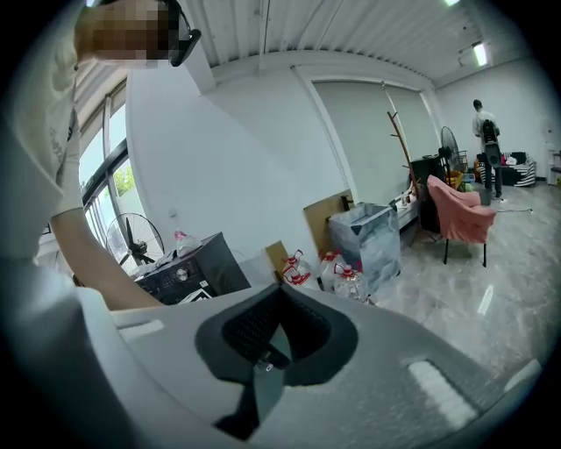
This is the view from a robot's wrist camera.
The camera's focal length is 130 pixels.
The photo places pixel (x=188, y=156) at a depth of 1.119 meters.
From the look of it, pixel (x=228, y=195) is 1.249 meters from the camera.
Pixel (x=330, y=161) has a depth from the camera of 1.334 meters.
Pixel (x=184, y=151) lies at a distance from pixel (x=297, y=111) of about 1.257 meters.
